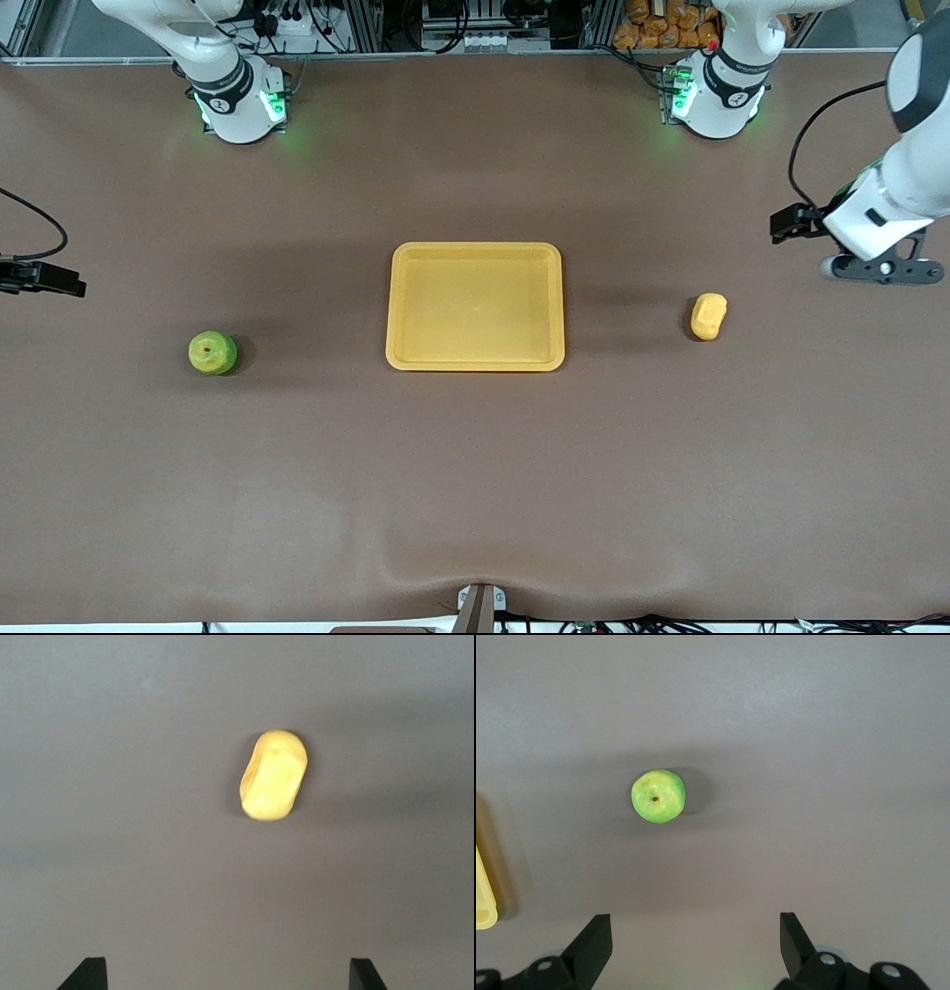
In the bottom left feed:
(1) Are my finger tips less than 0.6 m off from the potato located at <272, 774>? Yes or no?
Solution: yes
